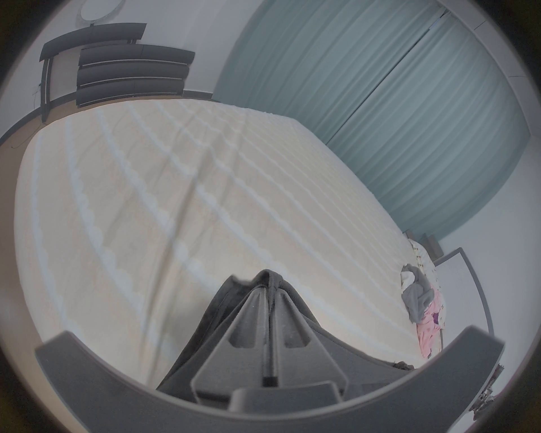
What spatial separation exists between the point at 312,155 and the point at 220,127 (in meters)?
0.453

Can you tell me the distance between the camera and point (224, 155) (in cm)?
29.0

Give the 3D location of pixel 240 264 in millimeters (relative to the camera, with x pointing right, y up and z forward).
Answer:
(-37, -61, 178)

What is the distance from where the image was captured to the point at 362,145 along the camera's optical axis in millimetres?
1155

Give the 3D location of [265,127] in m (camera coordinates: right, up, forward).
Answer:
(-0.016, 0.369, 0.554)

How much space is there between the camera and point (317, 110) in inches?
47.69

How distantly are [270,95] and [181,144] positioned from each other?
65.67 inches

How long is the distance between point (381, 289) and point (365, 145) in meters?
1.326

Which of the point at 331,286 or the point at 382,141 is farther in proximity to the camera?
the point at 382,141

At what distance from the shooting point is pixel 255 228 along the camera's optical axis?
0.734 feet

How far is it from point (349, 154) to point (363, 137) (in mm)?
213

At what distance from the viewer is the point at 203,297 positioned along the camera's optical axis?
13.3 centimetres

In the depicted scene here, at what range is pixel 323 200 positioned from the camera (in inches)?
16.37

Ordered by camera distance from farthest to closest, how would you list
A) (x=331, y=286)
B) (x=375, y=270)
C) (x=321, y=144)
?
1. (x=321, y=144)
2. (x=375, y=270)
3. (x=331, y=286)

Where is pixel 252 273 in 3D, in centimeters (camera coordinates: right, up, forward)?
(-2.2, -7.3, 17.9)

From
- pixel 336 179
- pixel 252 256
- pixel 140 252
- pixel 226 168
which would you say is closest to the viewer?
pixel 140 252

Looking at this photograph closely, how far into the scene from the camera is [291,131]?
2.417 ft

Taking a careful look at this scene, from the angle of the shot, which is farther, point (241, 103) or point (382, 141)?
point (241, 103)

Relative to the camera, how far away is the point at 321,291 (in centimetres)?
22.0

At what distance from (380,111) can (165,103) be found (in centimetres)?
155.8

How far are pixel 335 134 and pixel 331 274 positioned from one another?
4.705 feet

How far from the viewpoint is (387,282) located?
1.194ft
